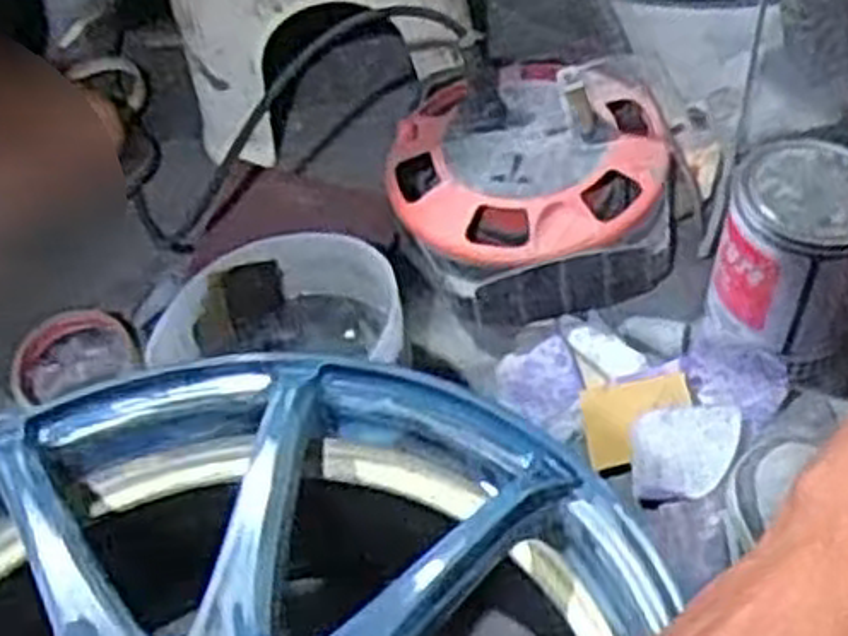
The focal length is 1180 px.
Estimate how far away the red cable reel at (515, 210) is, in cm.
87.4
